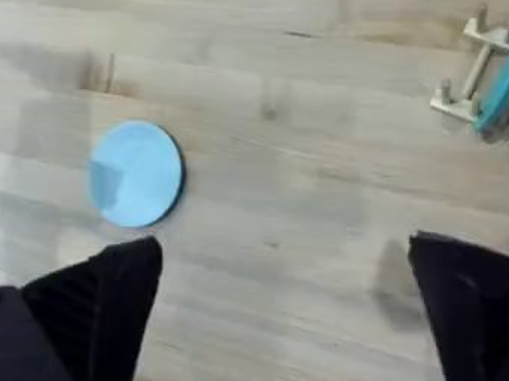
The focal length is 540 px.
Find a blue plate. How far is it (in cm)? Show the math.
Pixel: (137, 174)
Opposite edges: (136, 121), (136, 228)
Size in pixels = 228 - 121 = 107 px
True size ~ 11.6 cm
Depth = focal length * true size / size in pixels = 540 * 11.6 / 107 = 58.5 cm
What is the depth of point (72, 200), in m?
0.617
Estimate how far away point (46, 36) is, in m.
0.642
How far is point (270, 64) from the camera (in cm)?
55.0
